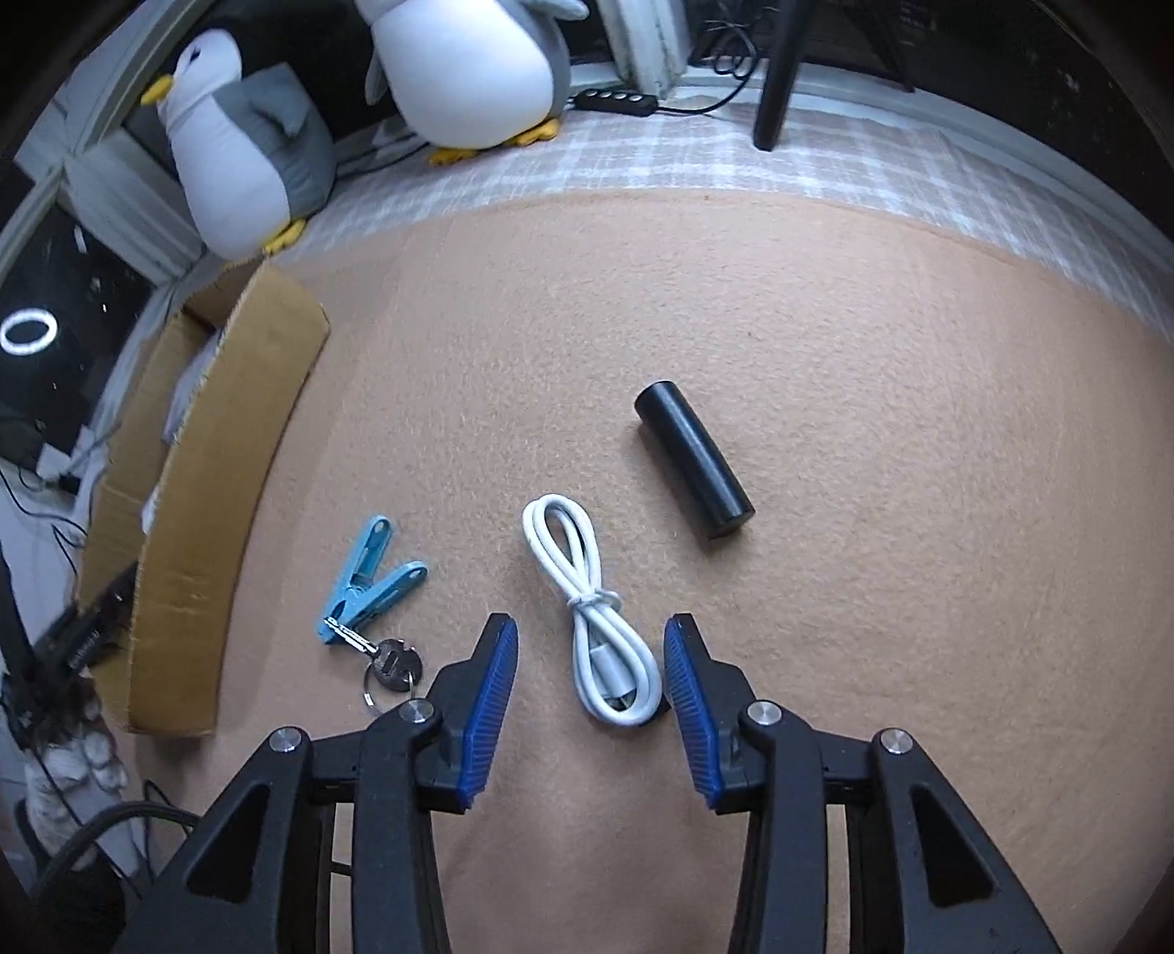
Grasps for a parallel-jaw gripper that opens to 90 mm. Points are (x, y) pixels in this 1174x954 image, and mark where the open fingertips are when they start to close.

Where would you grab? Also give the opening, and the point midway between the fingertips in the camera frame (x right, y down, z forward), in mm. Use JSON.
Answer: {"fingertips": [[643, 489], [742, 437]], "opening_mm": 38, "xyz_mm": [34, -15, 145]}

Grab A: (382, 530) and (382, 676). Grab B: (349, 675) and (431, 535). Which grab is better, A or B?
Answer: B

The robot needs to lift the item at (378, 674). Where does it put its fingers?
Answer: [[339, 567], [431, 641]]

